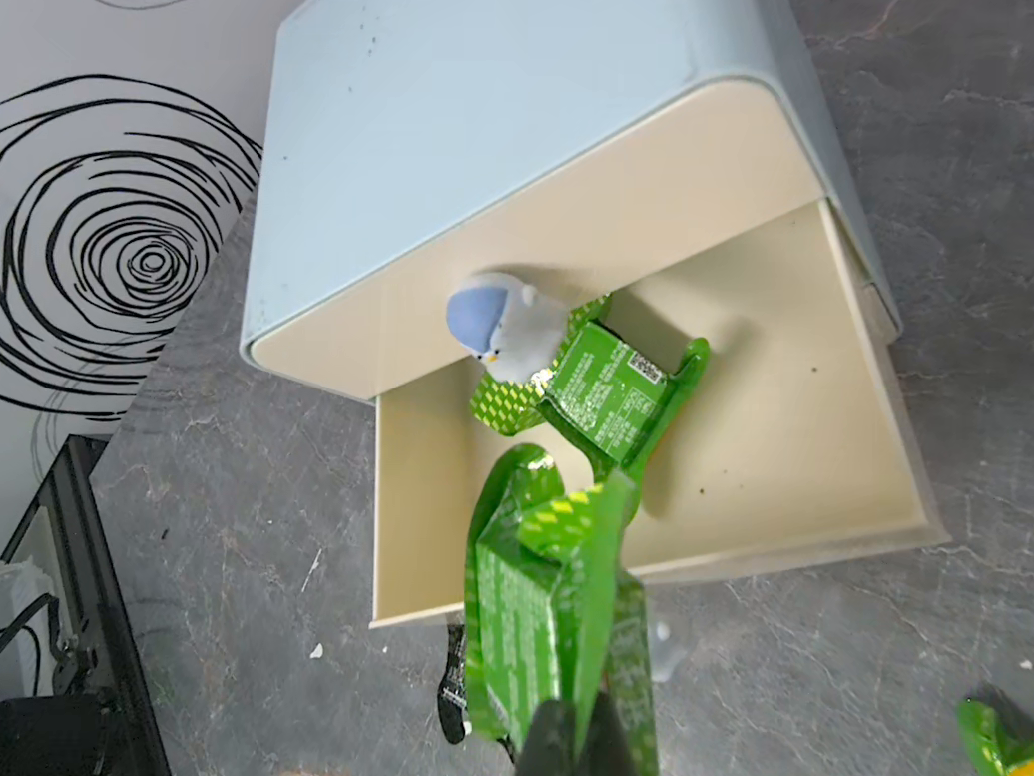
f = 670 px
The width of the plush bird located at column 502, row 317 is 31 millimetres.
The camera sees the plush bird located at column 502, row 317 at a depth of 170 millimetres.
